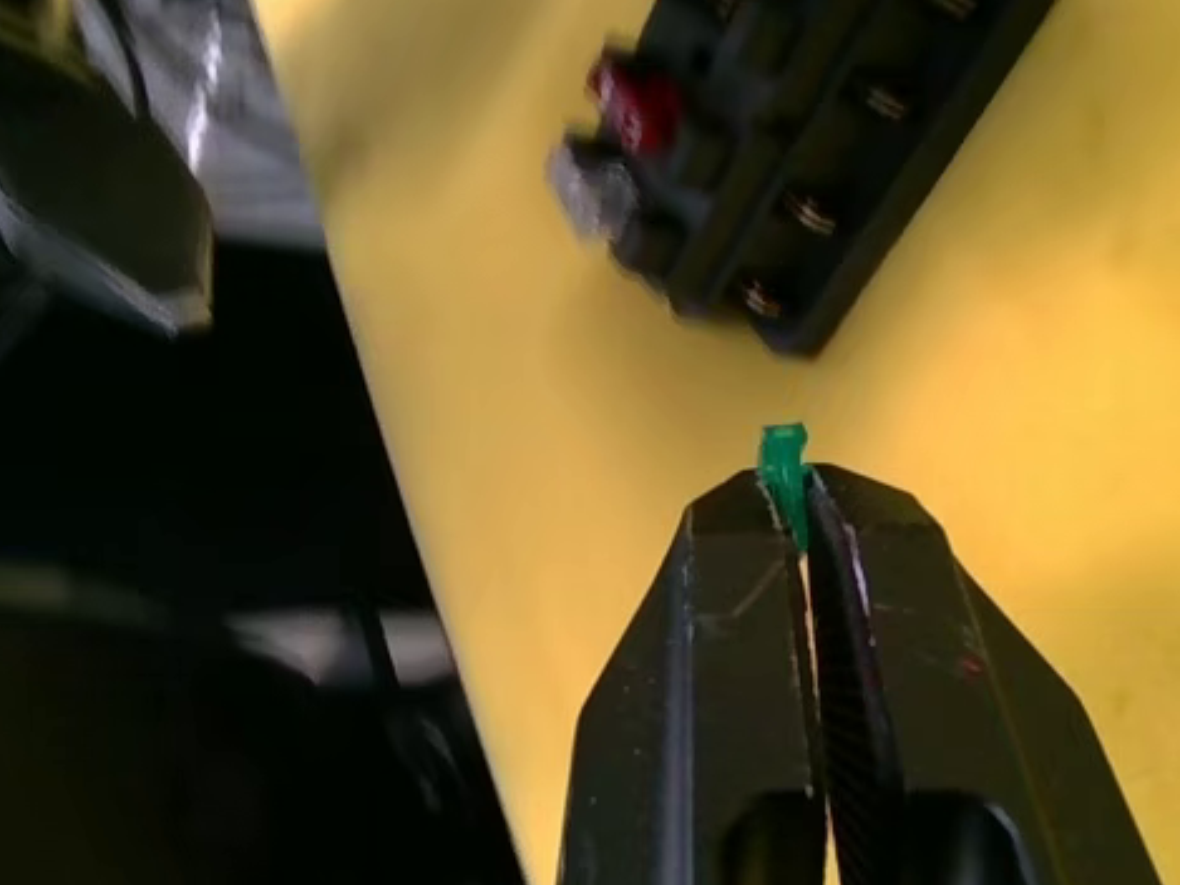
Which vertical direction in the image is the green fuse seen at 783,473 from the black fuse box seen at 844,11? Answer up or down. Down.
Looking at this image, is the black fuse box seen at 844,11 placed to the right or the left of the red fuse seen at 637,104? Right.
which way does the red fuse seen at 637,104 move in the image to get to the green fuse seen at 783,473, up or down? Down.
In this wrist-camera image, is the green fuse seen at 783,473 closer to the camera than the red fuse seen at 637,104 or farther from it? Closer.
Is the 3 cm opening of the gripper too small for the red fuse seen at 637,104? No.
